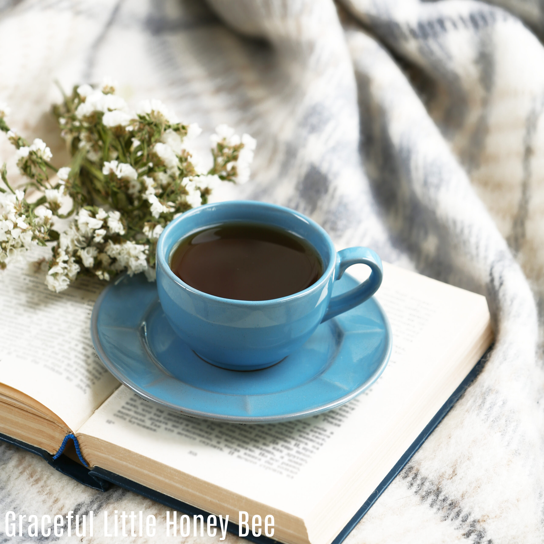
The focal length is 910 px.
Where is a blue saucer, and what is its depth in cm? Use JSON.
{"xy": [236, 391], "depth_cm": 44.1}
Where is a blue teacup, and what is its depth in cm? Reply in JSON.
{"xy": [256, 318], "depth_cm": 42.1}
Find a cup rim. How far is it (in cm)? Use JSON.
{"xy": [235, 301], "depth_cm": 41.5}
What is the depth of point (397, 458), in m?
0.456
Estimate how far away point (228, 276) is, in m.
0.454
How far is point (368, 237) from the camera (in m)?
0.607
